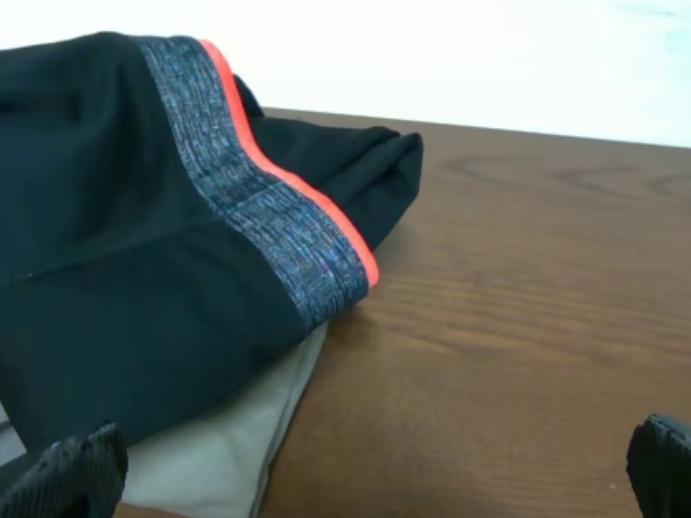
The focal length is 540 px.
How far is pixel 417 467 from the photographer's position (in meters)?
0.263

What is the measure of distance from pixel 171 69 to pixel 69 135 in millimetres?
60

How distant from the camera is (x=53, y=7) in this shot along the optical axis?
22.56 inches

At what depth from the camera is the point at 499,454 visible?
27.0 cm

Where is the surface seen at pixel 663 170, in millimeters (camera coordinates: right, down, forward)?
(333, -93, 535)

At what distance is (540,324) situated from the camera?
1.139ft

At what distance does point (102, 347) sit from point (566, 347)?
0.266 m

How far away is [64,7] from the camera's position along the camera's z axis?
572 millimetres

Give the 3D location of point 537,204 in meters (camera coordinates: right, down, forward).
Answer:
(0.172, -0.049, 0.469)

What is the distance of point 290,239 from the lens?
8.98 inches

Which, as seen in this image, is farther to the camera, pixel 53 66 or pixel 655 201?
pixel 655 201

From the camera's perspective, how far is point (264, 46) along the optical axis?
57.5cm

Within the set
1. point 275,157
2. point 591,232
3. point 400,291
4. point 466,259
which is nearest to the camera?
point 275,157

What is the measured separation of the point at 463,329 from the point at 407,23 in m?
0.353

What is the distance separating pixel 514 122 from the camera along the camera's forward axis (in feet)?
1.939

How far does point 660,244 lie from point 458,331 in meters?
0.218

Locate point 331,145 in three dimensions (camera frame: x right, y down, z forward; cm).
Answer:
(-0.7, -6.4, 30.4)

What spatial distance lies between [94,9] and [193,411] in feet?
1.716

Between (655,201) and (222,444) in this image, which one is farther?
(655,201)

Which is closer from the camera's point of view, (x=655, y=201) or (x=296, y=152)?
(x=296, y=152)

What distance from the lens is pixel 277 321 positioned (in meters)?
0.217

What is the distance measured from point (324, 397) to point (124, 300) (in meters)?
0.133

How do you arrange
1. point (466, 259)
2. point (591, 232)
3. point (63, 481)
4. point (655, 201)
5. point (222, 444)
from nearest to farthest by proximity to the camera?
point (63, 481) → point (222, 444) → point (466, 259) → point (591, 232) → point (655, 201)
